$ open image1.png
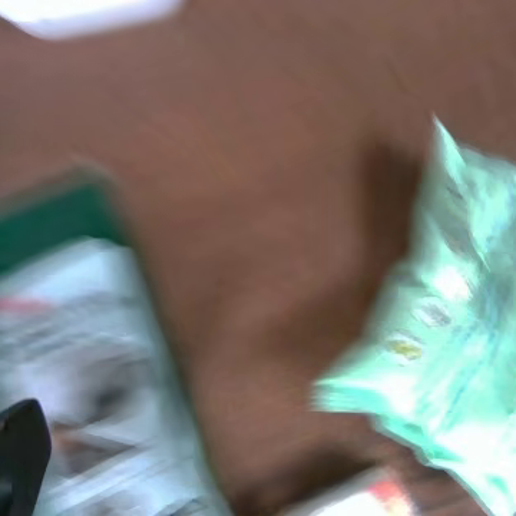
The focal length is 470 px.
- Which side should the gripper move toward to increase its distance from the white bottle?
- Right.
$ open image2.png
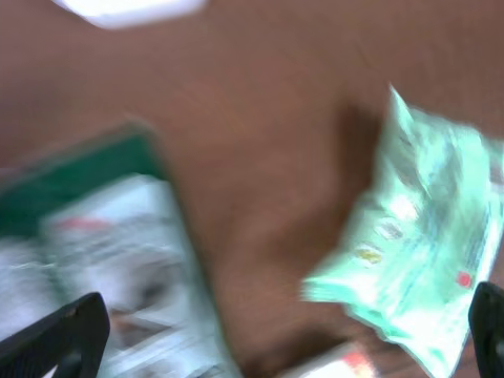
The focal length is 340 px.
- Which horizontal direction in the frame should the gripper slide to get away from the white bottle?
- Right.
